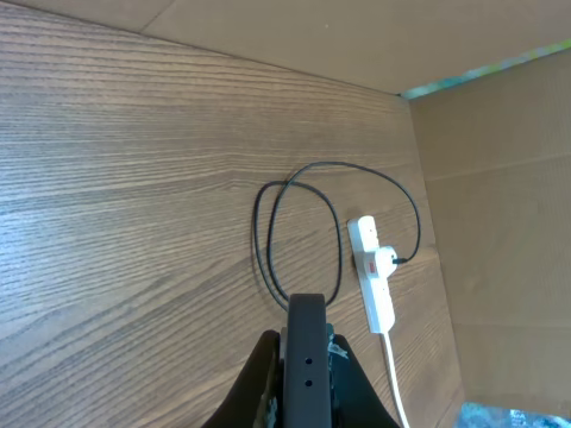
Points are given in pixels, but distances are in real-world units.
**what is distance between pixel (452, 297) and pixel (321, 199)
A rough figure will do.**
about 22 inches

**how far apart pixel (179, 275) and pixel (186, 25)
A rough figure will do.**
about 11 inches

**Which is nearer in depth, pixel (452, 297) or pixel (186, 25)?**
pixel (186, 25)

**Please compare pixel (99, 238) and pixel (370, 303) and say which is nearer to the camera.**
pixel (99, 238)

